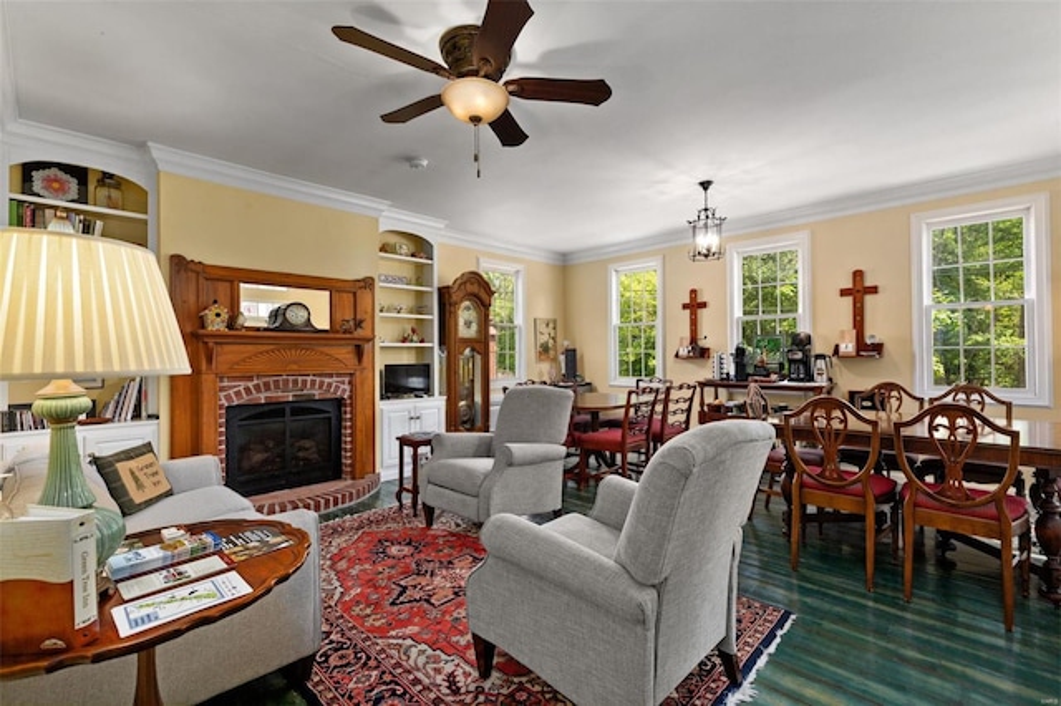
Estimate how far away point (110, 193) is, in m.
3.756
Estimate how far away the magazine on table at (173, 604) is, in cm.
112.4
